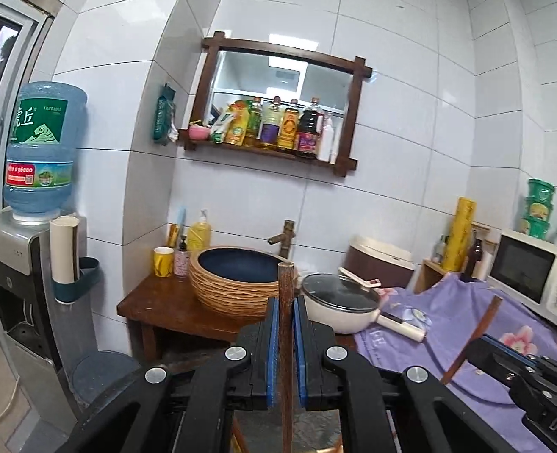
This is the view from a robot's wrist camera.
Can you tell me which is farther away, pixel (239, 288) or pixel (402, 391)? Return JSON.
Answer:
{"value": "pixel (239, 288)"}
Which would the camera see as farther away: pixel (436, 354) or pixel (293, 254)? Return JSON.
Answer:
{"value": "pixel (293, 254)"}
distance camera pixel (169, 311)
(in centimeters) Return JSON.
Answer:
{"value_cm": 74.9}
Of pixel (109, 74) and pixel (303, 237), which lies nearer to the camera? Return JSON.
Answer:
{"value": "pixel (109, 74)"}
Distance between pixel (436, 354) and pixel (303, 237) please
(in centimeters) Return JSON.
Answer:
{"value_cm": 73.8}
